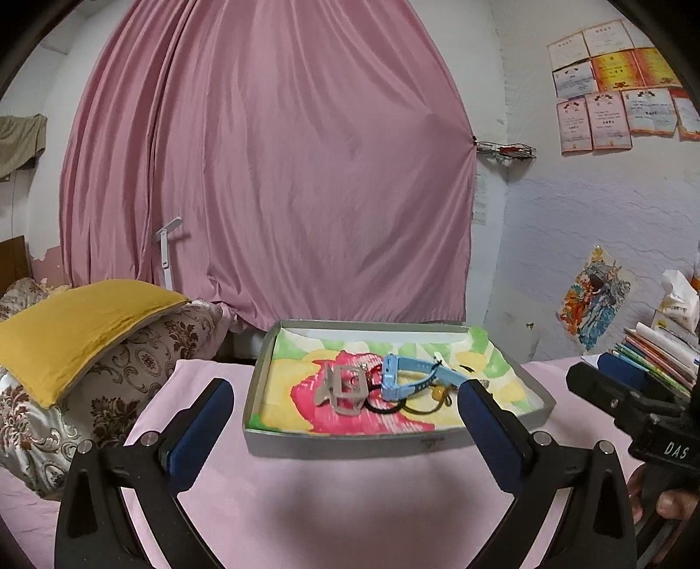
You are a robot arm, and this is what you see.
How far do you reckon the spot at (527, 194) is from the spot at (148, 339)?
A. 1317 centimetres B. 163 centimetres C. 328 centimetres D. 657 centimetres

B

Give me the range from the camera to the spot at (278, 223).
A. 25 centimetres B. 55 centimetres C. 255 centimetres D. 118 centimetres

D

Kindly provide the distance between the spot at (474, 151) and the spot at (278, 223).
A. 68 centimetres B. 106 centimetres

B

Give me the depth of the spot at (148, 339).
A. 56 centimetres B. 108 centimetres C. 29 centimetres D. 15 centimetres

A

